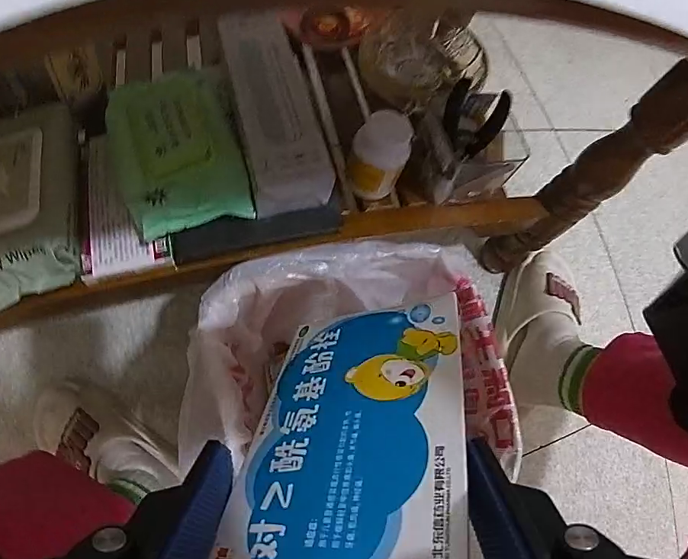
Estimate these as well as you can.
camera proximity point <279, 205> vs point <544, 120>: point <279, 205>
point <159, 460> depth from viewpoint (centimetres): 43.5
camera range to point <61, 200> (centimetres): 33.9
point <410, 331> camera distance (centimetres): 14.5
